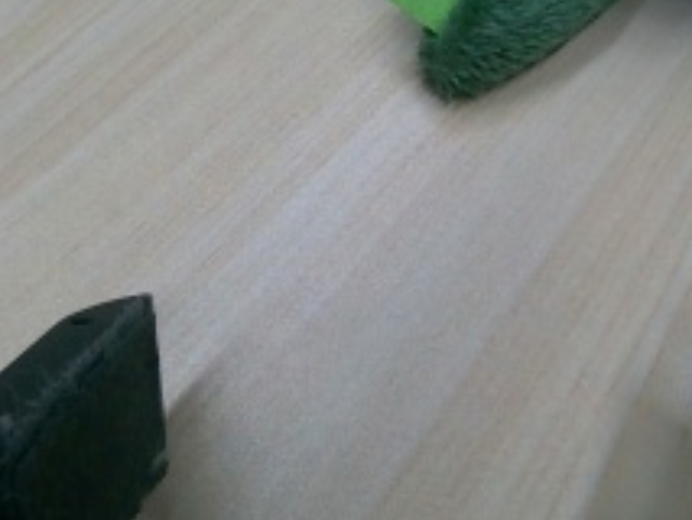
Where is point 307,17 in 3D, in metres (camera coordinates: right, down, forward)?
(-0.008, -0.050, 0.148)

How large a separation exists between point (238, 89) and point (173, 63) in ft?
0.050

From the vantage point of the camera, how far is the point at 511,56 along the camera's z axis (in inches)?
5.16

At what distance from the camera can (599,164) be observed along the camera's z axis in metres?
0.126

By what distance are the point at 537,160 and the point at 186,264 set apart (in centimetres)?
6.4

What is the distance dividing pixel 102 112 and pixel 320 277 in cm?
5.6

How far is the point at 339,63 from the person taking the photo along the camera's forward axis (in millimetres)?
141

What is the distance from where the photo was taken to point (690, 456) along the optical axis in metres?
0.099

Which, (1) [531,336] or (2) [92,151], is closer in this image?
(1) [531,336]

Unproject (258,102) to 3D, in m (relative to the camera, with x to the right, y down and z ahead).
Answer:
(-0.016, -0.030, 0.137)

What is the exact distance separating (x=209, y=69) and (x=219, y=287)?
4.9 cm

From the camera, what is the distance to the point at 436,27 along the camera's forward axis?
132 millimetres

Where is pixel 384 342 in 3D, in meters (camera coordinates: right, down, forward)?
(0.006, 0.013, 0.110)

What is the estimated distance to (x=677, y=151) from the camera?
0.416ft

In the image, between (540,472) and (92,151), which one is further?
(92,151)

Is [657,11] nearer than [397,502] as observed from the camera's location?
No

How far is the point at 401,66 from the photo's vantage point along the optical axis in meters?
0.140

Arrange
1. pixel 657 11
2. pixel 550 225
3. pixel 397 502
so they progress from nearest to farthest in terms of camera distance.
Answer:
pixel 397 502 → pixel 550 225 → pixel 657 11

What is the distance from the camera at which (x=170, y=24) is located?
148 mm

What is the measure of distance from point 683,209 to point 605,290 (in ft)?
0.074

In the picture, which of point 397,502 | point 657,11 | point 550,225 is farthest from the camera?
point 657,11

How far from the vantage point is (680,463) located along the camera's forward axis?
9.9 cm
